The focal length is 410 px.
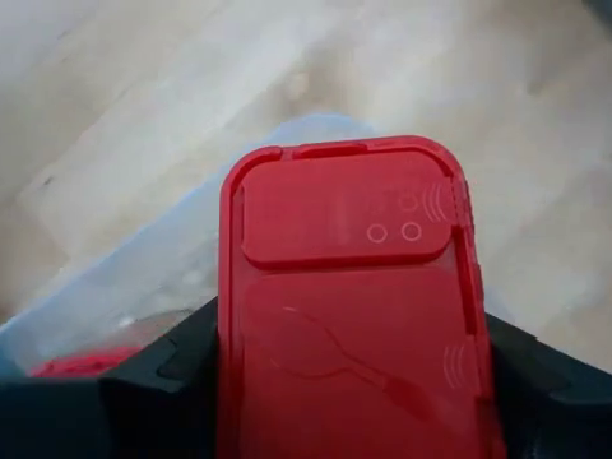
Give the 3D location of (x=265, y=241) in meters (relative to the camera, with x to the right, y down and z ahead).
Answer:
(-0.008, 0.002, 0.076)

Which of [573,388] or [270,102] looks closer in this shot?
[573,388]

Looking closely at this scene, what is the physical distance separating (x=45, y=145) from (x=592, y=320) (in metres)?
0.316

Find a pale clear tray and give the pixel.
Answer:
[103, 293]

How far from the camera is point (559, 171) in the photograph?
0.233m

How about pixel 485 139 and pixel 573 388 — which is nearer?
pixel 573 388

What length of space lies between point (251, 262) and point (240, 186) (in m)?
0.016

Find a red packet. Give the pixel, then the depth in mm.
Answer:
(351, 281), 74 mm

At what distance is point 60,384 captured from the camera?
0.035 metres

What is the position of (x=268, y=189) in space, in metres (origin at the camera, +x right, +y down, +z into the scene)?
(-0.007, -0.008, 0.079)

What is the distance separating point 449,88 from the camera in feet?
0.753

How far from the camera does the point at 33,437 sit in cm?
3.5

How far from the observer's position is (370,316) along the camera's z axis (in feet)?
0.238

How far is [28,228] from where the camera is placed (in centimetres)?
21.7

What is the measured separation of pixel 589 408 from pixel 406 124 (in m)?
0.194

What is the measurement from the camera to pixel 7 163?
0.216m

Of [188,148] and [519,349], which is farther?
[188,148]

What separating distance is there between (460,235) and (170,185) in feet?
0.588

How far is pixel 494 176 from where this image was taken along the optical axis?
0.757ft
